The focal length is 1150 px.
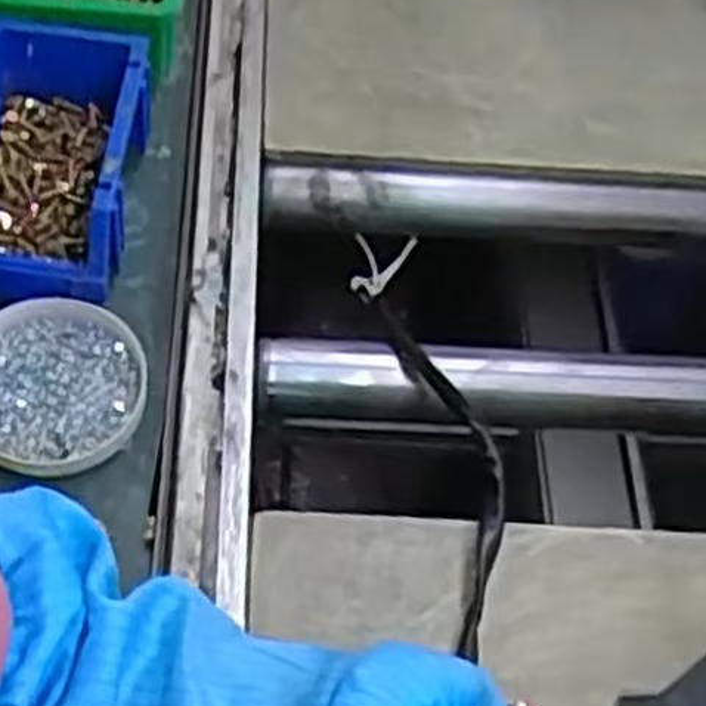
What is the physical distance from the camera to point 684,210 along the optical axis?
0.835 meters

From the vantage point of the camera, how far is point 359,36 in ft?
2.848

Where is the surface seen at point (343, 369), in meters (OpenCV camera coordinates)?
(-0.007, 0.011, 0.714)

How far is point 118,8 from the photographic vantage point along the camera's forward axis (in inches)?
26.84

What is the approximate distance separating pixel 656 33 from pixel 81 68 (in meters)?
0.444

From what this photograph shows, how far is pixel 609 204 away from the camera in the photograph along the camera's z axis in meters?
0.828

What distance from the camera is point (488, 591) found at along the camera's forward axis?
0.628 metres

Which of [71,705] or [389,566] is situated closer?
[71,705]

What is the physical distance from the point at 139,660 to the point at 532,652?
30.7 centimetres

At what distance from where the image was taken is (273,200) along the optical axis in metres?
0.797

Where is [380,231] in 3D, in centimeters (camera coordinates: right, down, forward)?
(1.8, -8.6, 81.5)

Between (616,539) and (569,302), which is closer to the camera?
(616,539)

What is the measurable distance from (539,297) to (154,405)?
0.585 m

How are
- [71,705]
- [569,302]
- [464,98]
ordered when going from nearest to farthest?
[71,705] < [464,98] < [569,302]

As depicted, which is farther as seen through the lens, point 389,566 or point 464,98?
point 464,98

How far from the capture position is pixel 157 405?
62.0cm

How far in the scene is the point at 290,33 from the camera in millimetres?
847

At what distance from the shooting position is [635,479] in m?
0.957

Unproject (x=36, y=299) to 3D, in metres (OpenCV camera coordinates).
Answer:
(-0.178, -0.030, 0.632)

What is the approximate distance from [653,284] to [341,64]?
38.78 inches

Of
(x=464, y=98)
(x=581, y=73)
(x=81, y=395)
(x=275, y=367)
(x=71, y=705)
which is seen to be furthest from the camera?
(x=581, y=73)

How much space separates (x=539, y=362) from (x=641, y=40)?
1.015 ft

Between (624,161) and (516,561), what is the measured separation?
0.341 meters
